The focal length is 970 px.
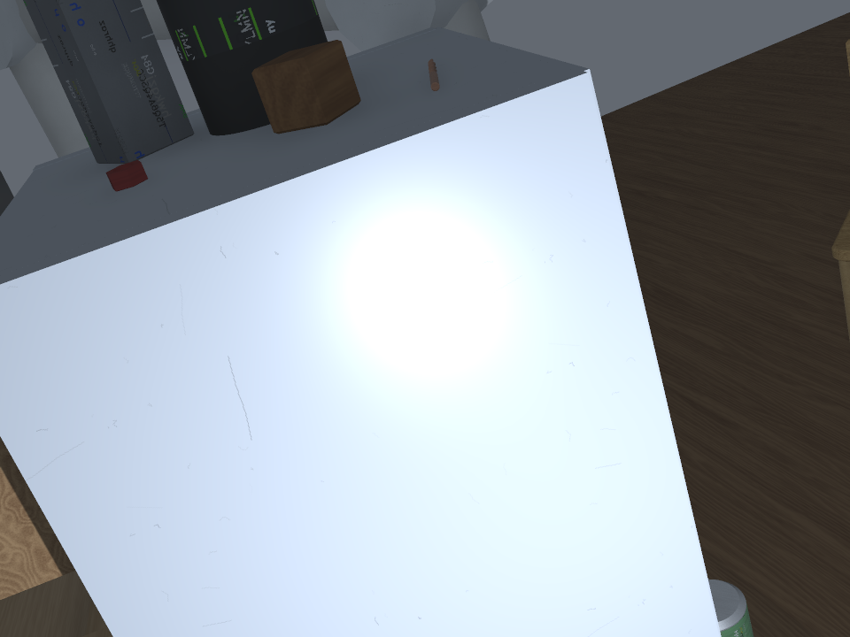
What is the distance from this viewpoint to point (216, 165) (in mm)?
438

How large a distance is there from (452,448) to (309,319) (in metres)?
0.09

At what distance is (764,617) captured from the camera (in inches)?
77.83

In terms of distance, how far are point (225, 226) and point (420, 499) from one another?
150 mm

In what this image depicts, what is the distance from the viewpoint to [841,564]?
204.2 cm

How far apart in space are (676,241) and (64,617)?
3.43 meters

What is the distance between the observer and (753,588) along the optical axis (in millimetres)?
2057

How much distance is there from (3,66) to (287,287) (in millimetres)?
641

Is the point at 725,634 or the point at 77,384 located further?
the point at 725,634

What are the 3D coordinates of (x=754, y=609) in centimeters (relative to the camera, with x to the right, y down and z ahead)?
(67.9, 59.9, 200.5)

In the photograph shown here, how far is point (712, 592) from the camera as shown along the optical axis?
2.313ft

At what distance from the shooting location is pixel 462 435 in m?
0.42

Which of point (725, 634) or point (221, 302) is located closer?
point (221, 302)

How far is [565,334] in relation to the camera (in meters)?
0.42

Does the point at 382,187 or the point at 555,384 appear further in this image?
the point at 555,384

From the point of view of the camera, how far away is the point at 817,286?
3.13 m

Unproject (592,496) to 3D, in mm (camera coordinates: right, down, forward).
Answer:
(78, 83, 451)
